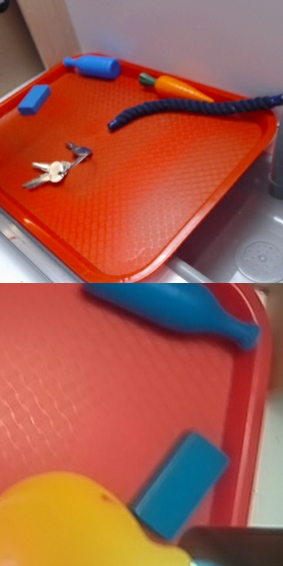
<question>How far apart are the blue bottle near (164, 294) and the spot at pixel (157, 415) in real space, point to point in inches? Tell me briefly.</question>
<answer>Close to 3 in.</answer>
<question>I want to know how far the red tray near (32, 395) is from the camera. (Unit: inches) Tell me briefly.</question>
<answer>Close to 10 in.</answer>
<question>What's the distance to the blue block near (179, 483) from the camera position in inches? Tell me briefly.</question>
<answer>11 in.</answer>
<question>Need depth of the spot at pixel (95, 286) from the camera. (Unit: inches) Tell me briefly.</question>
<answer>It's about 10 in away.</answer>
